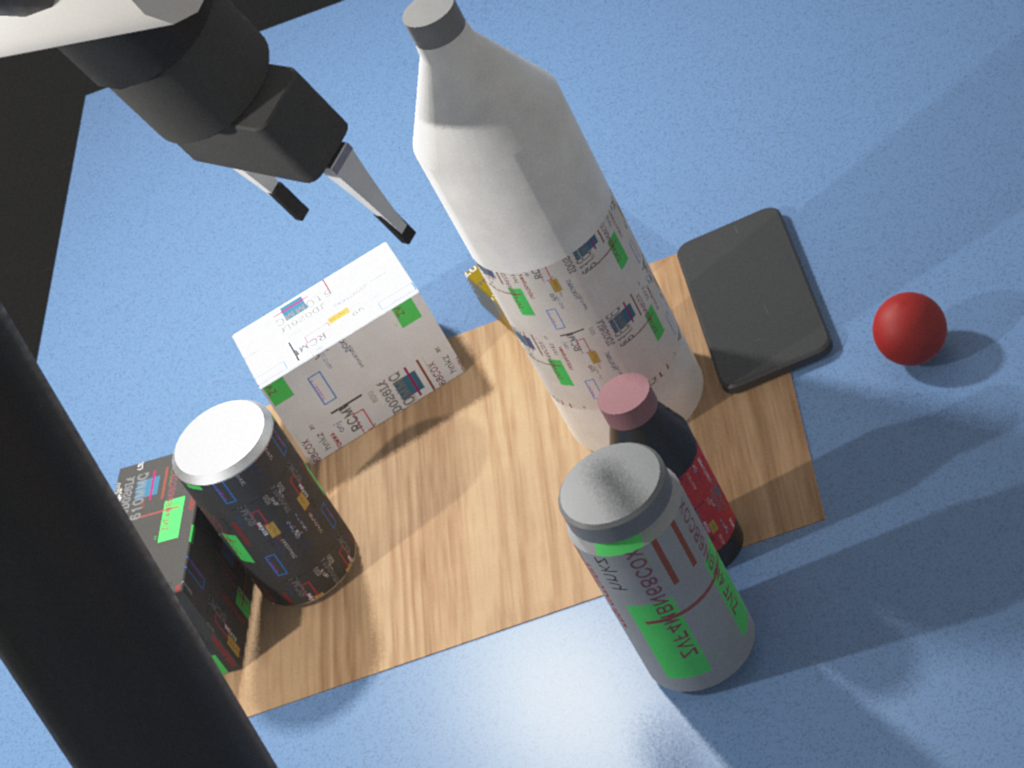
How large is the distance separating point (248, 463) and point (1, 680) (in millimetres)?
265

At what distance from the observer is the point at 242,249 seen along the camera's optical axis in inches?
70.65

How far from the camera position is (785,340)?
1.49 metres

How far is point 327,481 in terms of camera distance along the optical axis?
1576 mm

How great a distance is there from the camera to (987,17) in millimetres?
1637

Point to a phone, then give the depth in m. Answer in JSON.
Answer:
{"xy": [753, 301], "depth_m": 1.520}

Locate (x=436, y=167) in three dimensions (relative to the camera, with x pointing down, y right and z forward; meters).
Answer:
(-0.118, -0.041, 1.350)

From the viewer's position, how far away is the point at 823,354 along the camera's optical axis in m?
1.47

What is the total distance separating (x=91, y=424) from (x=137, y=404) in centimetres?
3.6

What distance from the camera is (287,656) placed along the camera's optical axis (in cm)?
147.9

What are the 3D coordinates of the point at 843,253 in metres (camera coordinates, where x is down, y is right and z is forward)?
(-0.081, 0.205, 1.532)

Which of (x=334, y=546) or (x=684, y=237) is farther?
(x=684, y=237)

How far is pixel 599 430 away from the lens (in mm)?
1475

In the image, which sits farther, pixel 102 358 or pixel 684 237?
pixel 102 358

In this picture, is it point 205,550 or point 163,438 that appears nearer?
point 205,550

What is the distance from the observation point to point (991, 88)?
1.58m

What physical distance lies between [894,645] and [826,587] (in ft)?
0.20

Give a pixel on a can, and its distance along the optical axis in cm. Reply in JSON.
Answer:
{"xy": [264, 502], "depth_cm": 144.4}

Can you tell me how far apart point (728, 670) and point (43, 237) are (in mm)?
2213
